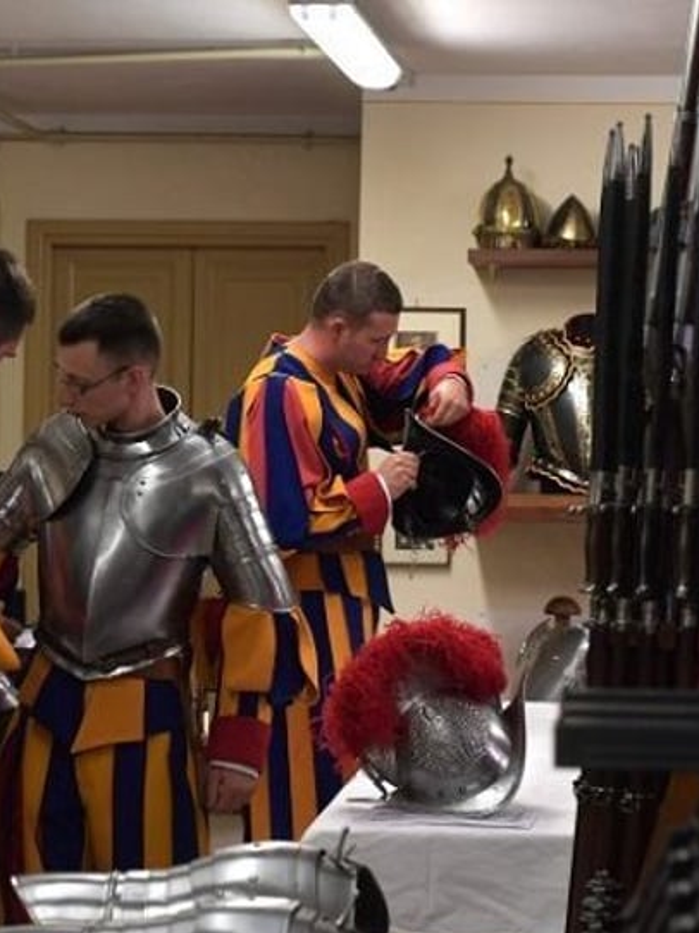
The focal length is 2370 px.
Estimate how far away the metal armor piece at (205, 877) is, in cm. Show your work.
Endpoints: (11, 881), (357, 881)
True span: about 32.9 cm
Apparent span = 357 - 11 = 346 px
Distance from the camera = focal length * true span / apparent span = 2370 * 32.9 / 346 = 225.4 cm
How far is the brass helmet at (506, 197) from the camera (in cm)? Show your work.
Endpoints: (507, 155), (507, 250)
True span: about 29.8 cm
Apparent span = 250 - 155 = 95 px
Distance from the camera = focal length * true span / apparent span = 2370 * 29.8 / 95 = 743.4 cm
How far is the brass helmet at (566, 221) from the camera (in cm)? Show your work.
Endpoints: (570, 194), (569, 248)
True span: about 17.1 cm
Apparent span = sqrt((570 - 569)^2 + (248 - 194)^2) = 54 px
Distance from the camera = focal length * true span / apparent span = 2370 * 17.1 / 54 = 750.5 cm
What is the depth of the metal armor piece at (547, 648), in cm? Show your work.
Endpoints: (561, 595), (546, 701)
True span: about 28.2 cm
Apparent span = sqrt((561 - 546)^2 + (701 - 595)^2) = 107 px
Distance from the camera = focal length * true span / apparent span = 2370 * 28.2 / 107 = 624.6 cm
